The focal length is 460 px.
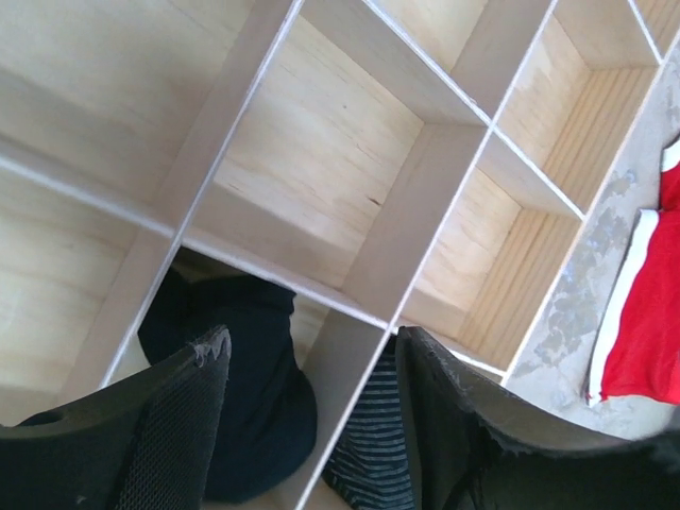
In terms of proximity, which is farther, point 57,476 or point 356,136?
point 356,136

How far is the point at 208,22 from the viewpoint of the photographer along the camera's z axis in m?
0.18

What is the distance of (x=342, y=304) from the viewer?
20.0cm

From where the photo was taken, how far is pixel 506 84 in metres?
0.22

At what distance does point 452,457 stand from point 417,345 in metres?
0.04

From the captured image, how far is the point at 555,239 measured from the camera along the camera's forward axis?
0.29 metres

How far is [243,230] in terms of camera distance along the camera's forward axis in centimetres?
21.6

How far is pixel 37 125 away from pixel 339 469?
0.22m

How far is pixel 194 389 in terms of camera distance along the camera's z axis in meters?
0.11

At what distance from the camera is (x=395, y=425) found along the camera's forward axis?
238mm

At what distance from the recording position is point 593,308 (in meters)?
0.41

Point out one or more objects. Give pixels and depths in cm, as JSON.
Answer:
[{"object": "ribbed black underwear", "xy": [372, 452], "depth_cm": 24.2}, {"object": "plain black underwear", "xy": [255, 373], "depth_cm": 18.6}]

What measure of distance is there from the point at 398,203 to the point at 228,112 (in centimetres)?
11.0

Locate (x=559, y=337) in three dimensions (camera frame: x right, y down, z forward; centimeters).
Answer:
(19.2, 7.2, 39.4)

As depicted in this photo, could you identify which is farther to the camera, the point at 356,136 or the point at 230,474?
the point at 356,136

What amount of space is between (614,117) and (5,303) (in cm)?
34.1

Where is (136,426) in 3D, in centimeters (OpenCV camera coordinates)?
(-3.5, 3.0, 7.9)

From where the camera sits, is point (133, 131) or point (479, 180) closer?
point (133, 131)
